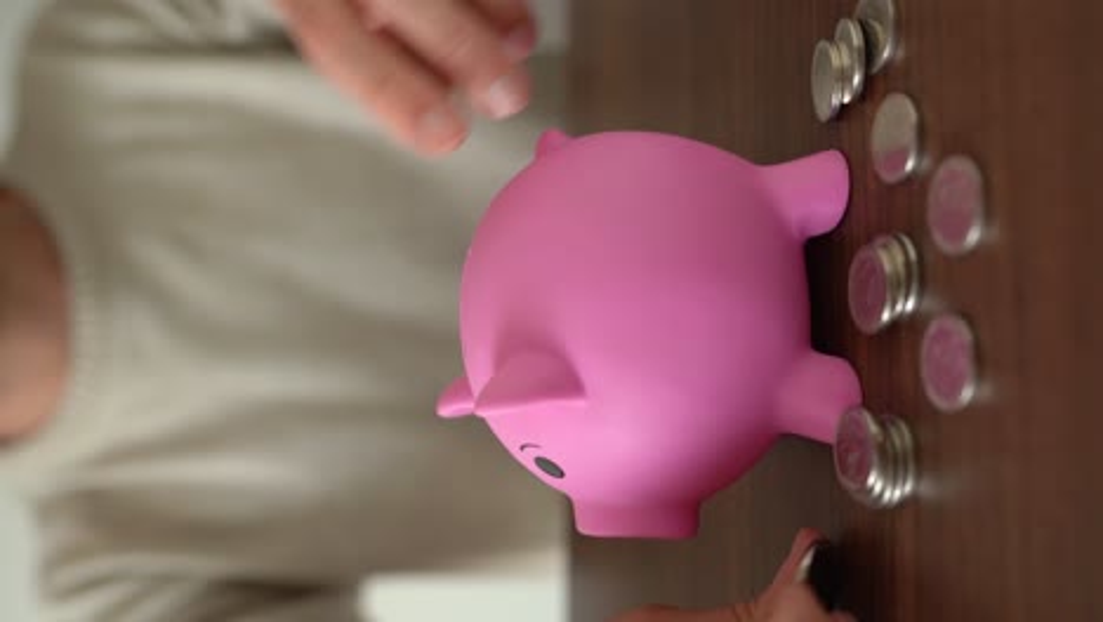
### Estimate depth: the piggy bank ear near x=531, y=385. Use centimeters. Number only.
42

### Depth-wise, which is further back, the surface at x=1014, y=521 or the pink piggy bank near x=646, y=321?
pink piggy bank near x=646, y=321

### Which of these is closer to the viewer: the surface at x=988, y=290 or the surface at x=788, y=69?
surface at x=988, y=290

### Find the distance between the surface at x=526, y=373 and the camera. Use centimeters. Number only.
43

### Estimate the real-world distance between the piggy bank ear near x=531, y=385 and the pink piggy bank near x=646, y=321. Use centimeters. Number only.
4

